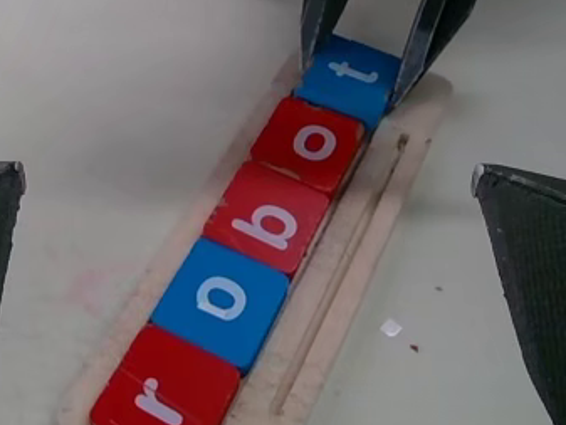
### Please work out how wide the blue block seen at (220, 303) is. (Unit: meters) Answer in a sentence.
The width across the blue block seen at (220, 303) works out to 0.030m.

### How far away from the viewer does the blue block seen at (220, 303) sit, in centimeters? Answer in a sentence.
From the lens, the blue block seen at (220, 303) is about 18.5cm away.

